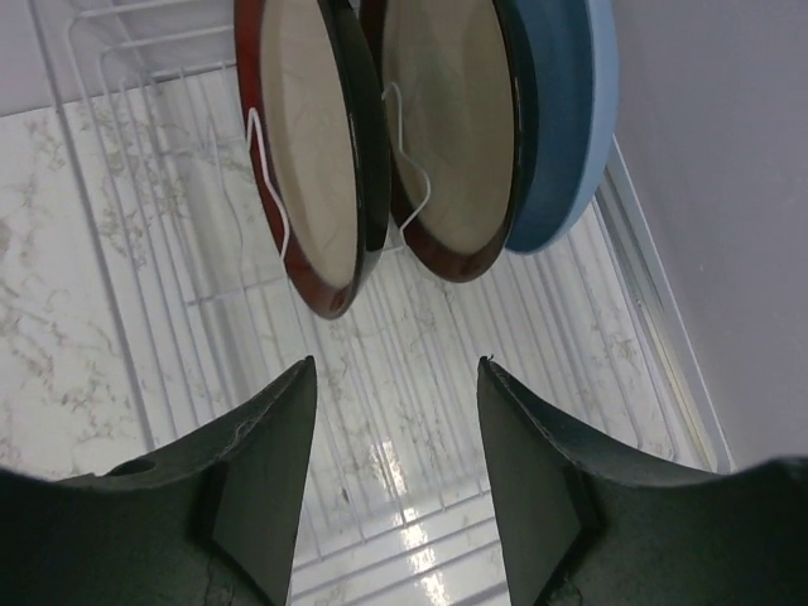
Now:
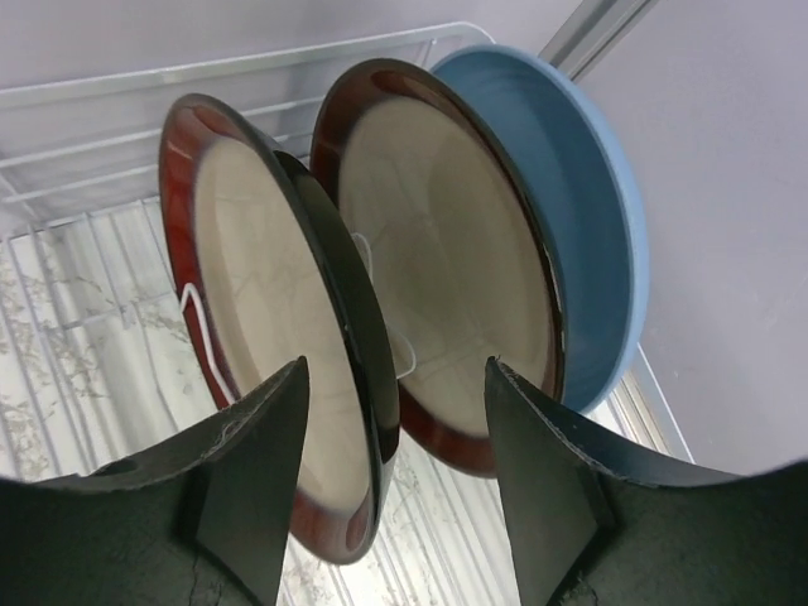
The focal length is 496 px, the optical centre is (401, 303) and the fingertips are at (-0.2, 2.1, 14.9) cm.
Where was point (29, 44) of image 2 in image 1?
out of view
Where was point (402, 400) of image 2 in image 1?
[408, 231]
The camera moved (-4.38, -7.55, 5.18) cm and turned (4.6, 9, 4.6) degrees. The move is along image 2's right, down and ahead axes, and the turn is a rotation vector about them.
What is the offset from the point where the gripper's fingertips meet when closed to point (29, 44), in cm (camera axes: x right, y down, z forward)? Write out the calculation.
Match in image 1: out of view, so can't triangulate
Depth ≈ 18.6 cm
Right of the camera ≈ -14.1 cm
Down from the camera ≈ -9.8 cm
From the fingertips = (right, down, depth) - fingertips = (-14.1, -9.8, 18.6) - (-0.2, 2.1, 14.9) = (-13.9, -11.9, 3.7) cm
Between the fingers? no
